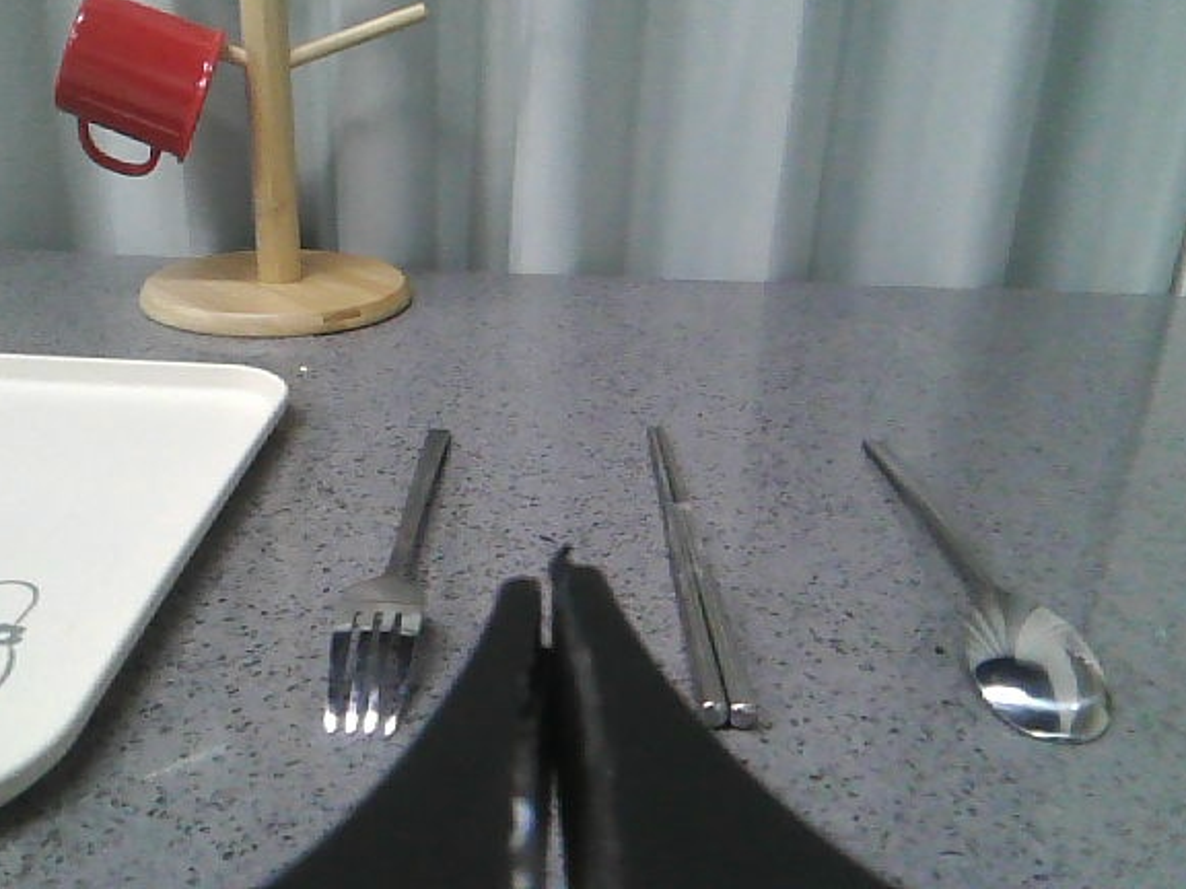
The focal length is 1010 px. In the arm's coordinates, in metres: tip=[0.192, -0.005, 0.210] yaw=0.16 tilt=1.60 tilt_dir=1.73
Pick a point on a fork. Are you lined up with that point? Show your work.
Fork: pixel (379, 622)
Where the gripper would land if it went straight down: below the image
Offset right in the image: about -0.048 m
Offset up in the image: about 0.148 m
Image right, in the arm's axes = (cos(yaw), sin(yaw)) = (cos(0.16), sin(0.16)) = (0.987, 0.159)
Image up, in the arm's axes = (-sin(yaw), cos(yaw)) = (-0.159, 0.987)
Move = offset right * image right + offset up * image up = -0.048 * (0.987, 0.159) + 0.148 * (-0.159, 0.987) = (-0.071, 0.138) m
New position = tip + move = (0.192, -0.005) + (-0.071, 0.138) = (0.121, 0.133) m
Length of the move = sqrt((-0.071)^2 + 0.138^2) = 0.155 m
Lined up (within 0.02 m)? 0.155 >= 0.02, so no
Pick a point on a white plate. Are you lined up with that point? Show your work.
White plate: pixel (54, 486)
Where the gripper would land if it went straight down: below the image
Offset right in the image: about -0.177 m
Offset up in the image: about 0.230 m
Image right, in the arm's axes = (cos(yaw), sin(yaw)) = (cos(0.16), sin(0.16)) = (0.987, 0.159)
Image up, in the arm's axes = (-sin(yaw), cos(yaw)) = (-0.159, 0.987)
Move = offset right * image right + offset up * image up = -0.177 * (0.987, 0.159) + 0.230 * (-0.159, 0.987) = (-0.211, 0.199) m
New position = tip + move = (0.192, -0.005) + (-0.211, 0.199) = (-0.019, 0.194) m
Length of the move = sqrt((-0.211)^2 + 0.199^2) = 0.290 m
Lined up (within 0.02 m)? 0.290 >= 0.02, so no
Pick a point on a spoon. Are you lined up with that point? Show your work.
Spoon: pixel (1038, 673)
Where the gripper would land if it went straight down: below the image
Offset right in the image: about 0.134 m
Offset up in the image: about 0.140 m
Image right, in the arm's axes = (cos(yaw), sin(yaw)) = (cos(0.16), sin(0.16)) = (0.987, 0.159)
Image up, in the arm's axes = (-sin(yaw), cos(yaw)) = (-0.159, 0.987)
Move = offset right * image right + offset up * image up = 0.134 * (0.987, 0.159) + 0.140 * (-0.159, 0.987) = (0.110, 0.159) m
New position = tip + move = (0.192, -0.005) + (0.110, 0.159) = (0.302, 0.154) m
Length of the move = sqrt(0.110^2 + 0.159^2) = 0.193 m
Lined up (within 0.02 m)? 0.193 >= 0.02, so no
